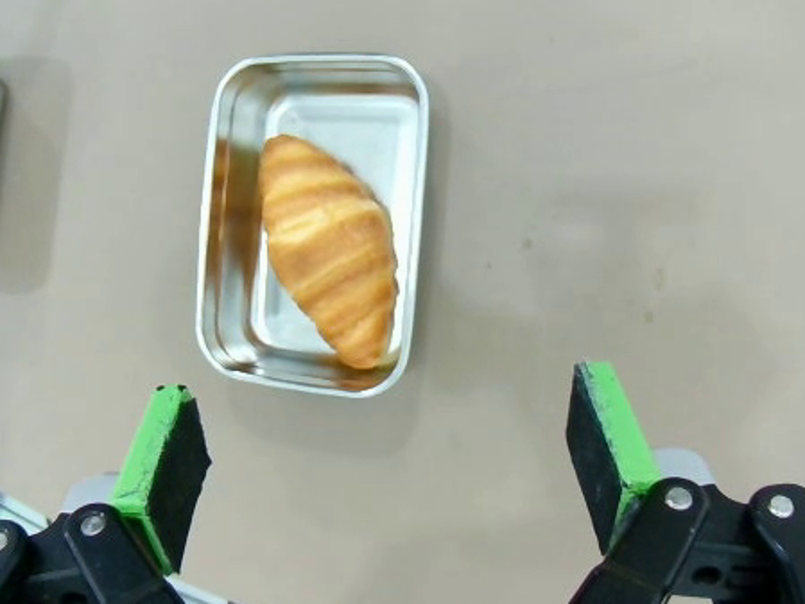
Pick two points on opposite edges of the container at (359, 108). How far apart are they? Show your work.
Actual size ≈ 19.0 cm
Opposite edges: (298, 389), (323, 57)
Size in pixels = √((323 - 298)² + (389 - 57)²) = 333 px
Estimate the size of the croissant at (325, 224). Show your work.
Actual size ≈ 12.5 cm
Opposite edges: (315, 148), (346, 365)
Size in pixels = √((346 - 315)² + (365 - 148)²) = 219 px
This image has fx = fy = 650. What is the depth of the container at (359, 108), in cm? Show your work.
Depth = focal length × actual size / size in pixels = 650 × 19.0 / 333 = 37.1 cm
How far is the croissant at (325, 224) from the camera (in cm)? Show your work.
Depth = focal length × actual size / size in pixels = 650 × 12.5 / 219 = 37.1 cm
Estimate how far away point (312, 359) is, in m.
0.395
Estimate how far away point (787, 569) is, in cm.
6.9
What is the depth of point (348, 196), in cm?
35.7
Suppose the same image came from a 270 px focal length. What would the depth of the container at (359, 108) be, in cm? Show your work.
Depth = focal length × actual size / size in pixels = 270 × 19.0 / 333 = 15.4 cm
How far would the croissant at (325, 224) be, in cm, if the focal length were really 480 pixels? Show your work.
Depth = focal length × actual size / size in pixels = 480 × 12.5 / 219 = 27.4 cm
